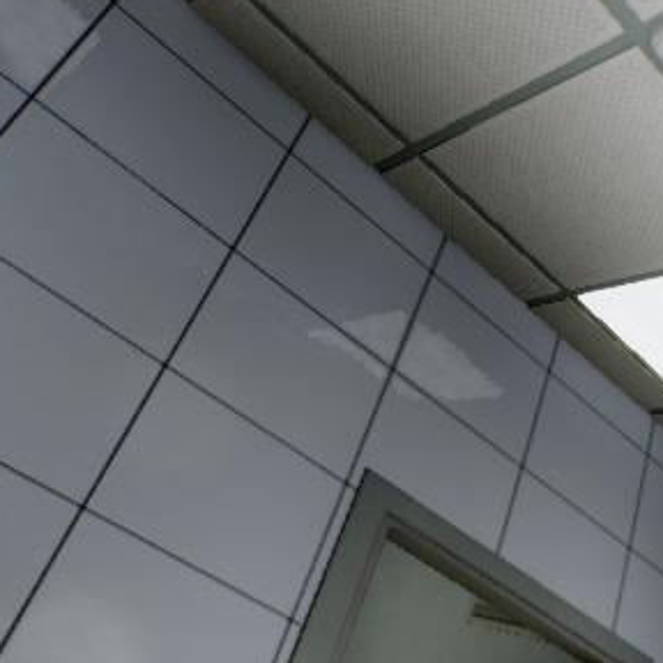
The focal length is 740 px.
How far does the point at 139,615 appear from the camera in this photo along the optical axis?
7.49 ft

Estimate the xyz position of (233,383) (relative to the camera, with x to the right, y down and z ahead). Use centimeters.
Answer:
(-33, 17, 256)

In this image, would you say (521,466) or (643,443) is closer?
(521,466)

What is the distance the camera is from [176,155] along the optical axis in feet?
8.35

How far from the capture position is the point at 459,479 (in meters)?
3.07

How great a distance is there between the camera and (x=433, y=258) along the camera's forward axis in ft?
10.4

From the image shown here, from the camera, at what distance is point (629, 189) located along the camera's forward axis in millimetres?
2566

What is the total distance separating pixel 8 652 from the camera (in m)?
2.08

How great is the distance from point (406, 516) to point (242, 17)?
1952 millimetres

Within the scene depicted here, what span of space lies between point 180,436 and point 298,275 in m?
0.74

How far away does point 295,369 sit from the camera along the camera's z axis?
2.71 metres

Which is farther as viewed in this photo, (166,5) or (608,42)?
(166,5)

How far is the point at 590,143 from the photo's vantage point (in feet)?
8.06

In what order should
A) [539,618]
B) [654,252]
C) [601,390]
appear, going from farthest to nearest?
[601,390]
[539,618]
[654,252]

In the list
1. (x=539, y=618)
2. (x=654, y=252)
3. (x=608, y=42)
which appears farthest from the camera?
(x=539, y=618)

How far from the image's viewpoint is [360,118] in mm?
2806

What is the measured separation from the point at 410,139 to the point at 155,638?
1.92m

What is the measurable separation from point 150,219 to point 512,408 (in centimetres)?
180

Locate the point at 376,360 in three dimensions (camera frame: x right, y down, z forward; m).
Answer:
(0.18, 0.10, 2.92)

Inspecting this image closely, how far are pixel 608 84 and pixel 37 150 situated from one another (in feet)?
5.89

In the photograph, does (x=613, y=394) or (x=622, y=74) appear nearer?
(x=622, y=74)

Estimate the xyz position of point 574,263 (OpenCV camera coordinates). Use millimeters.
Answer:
(1019, -296, 3050)

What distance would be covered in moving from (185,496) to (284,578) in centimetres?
46
